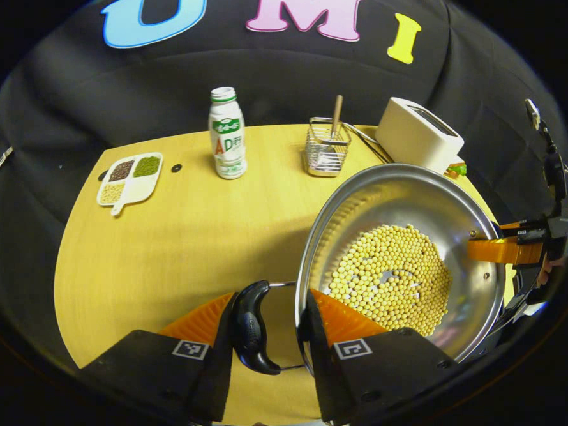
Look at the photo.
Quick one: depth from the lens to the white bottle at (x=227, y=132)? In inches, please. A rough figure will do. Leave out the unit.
12

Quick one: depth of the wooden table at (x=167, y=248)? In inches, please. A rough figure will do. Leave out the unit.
12

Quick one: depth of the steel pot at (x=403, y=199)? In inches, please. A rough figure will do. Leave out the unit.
8

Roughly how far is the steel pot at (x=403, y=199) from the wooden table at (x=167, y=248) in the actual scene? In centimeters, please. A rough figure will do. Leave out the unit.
35

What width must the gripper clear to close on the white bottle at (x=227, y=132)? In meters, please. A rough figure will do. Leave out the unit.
0.06

